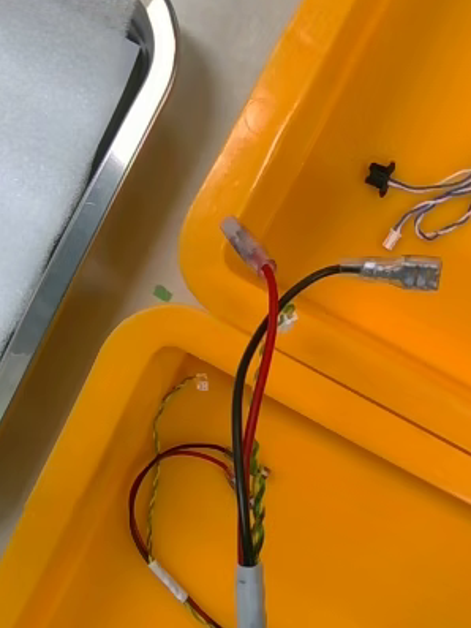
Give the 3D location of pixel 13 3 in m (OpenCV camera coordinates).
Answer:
(-0.094, -0.131, 0.277)

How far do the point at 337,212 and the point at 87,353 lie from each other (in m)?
0.128

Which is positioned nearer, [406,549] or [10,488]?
[406,549]

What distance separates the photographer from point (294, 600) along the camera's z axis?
0.278 m

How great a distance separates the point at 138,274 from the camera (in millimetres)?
285

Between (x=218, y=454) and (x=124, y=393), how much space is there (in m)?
0.079

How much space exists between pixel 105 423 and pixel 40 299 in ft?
0.214

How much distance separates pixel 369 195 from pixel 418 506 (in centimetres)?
13.9

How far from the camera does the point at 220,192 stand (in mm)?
212

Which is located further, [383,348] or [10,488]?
[10,488]

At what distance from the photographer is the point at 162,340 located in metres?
0.215

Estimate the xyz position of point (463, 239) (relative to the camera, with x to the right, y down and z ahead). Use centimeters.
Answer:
(9.8, -3.2, 26.6)

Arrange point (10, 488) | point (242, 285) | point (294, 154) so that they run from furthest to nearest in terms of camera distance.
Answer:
point (10, 488)
point (294, 154)
point (242, 285)

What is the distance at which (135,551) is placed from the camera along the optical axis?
285 millimetres

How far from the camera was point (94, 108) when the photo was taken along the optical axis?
0.903ft

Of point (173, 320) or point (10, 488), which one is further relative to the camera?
point (10, 488)

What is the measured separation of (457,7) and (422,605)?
26.1 cm

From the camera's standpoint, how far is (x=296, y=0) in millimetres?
275

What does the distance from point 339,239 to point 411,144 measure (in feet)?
0.164

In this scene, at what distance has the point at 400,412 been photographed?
209 millimetres

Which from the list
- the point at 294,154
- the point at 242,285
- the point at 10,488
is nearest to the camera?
the point at 242,285

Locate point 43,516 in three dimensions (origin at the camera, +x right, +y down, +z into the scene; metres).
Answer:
(-0.069, 0.073, 0.222)

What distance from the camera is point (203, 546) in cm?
28.1
